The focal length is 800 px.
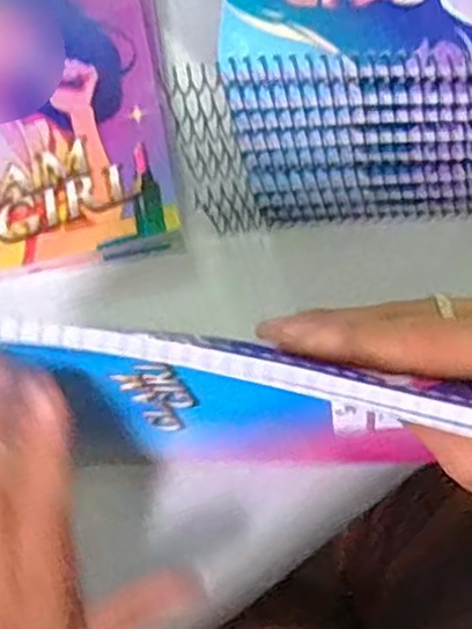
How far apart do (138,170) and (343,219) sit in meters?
0.106

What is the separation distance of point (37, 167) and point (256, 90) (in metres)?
0.138

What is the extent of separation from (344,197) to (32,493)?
0.646ft

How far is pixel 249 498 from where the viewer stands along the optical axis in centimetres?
36.4

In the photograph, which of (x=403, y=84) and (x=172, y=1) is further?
(x=172, y=1)

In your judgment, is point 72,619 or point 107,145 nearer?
point 72,619

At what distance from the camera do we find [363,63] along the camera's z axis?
0.327 metres

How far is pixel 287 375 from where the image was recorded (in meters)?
0.231

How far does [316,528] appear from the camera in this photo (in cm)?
37.0

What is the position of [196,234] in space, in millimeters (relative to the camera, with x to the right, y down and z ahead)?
(-19, -40, 408)

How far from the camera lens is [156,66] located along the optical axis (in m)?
0.438

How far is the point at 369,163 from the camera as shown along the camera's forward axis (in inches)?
14.56

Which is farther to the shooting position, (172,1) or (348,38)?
(172,1)

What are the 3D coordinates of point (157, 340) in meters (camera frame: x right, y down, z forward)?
(-0.022, 0.008, 0.238)

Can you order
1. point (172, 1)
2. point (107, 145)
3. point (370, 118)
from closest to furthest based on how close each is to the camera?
point (370, 118)
point (107, 145)
point (172, 1)

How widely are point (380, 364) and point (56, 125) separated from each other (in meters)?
0.261

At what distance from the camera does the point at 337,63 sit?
33.0 centimetres

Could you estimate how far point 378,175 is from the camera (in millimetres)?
374

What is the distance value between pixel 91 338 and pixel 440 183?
20.5cm

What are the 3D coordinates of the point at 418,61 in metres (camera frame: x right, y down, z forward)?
(0.074, -0.102, 0.323)

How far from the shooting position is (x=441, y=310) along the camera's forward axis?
0.851 feet

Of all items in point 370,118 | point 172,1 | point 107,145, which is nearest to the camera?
point 370,118

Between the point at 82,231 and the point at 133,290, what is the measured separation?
0.124 feet
